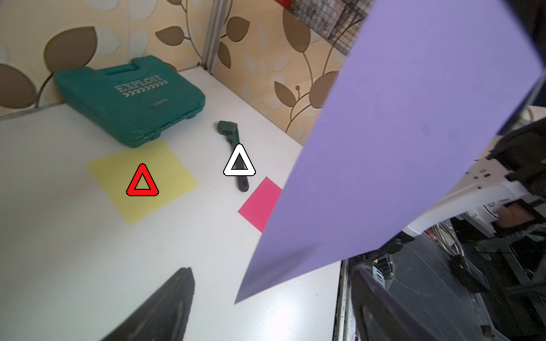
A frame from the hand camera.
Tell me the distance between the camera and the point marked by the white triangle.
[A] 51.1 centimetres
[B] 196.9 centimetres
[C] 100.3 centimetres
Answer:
A
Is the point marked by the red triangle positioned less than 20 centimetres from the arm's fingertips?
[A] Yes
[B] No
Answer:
B
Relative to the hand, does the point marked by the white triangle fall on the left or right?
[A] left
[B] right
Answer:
A
